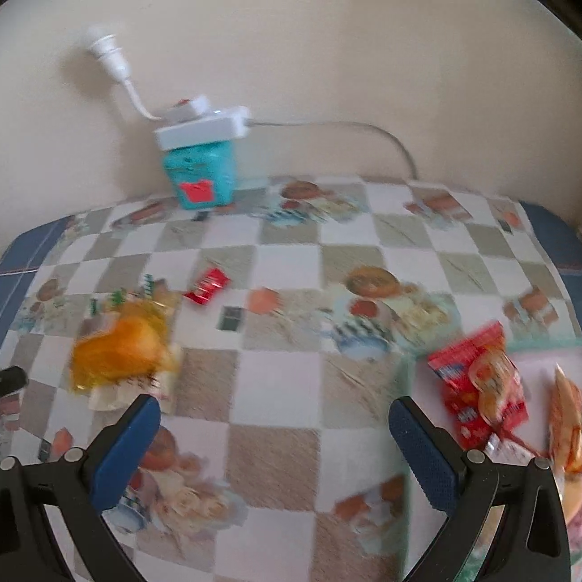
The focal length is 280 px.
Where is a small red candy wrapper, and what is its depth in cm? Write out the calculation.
Pixel: (213, 280)
Edges: (193, 301), (222, 272)
Apparent size = √((222 − 193)² + (301 − 272)²) = 41 px
True size ≈ 4.0 cm
Distance from the camera = focal length × true size / apparent size = 280 × 4.0 / 41 = 27.3 cm
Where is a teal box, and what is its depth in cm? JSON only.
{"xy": [201, 172], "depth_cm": 29.7}
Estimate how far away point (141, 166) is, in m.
0.36
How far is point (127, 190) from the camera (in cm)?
39.6
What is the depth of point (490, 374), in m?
0.14
